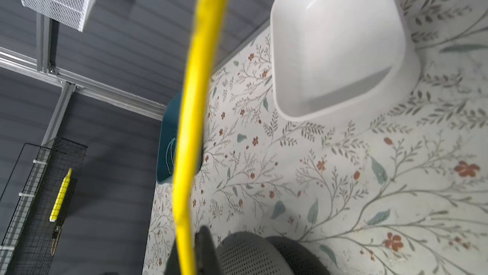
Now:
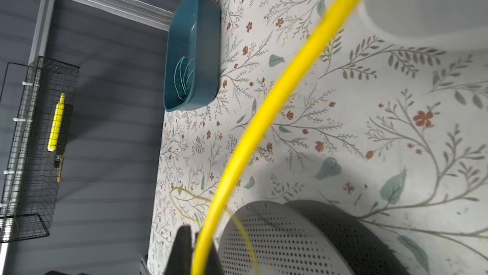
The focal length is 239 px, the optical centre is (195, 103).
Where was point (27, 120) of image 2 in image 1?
[30, 196]
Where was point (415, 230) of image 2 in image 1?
[326, 237]
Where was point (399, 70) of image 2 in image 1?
[306, 138]
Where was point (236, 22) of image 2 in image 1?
[213, 112]
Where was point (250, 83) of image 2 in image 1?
[225, 156]
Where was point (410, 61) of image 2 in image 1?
[311, 133]
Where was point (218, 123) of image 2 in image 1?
[202, 191]
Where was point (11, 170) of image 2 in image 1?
[5, 245]
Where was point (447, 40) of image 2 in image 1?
[308, 118]
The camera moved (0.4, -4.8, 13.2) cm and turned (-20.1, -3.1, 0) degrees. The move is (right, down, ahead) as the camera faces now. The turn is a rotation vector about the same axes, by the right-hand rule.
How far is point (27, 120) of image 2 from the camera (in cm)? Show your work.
Match in image 1: (30, 196)
Lens distortion: small, but non-square pixels can throw off triangulation
Estimated depth ≈ 62.0 cm
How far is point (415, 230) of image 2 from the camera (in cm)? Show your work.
Match in image 1: (326, 237)
Lens distortion: small, but non-square pixels can throw off triangulation
Estimated depth ≈ 19.1 cm
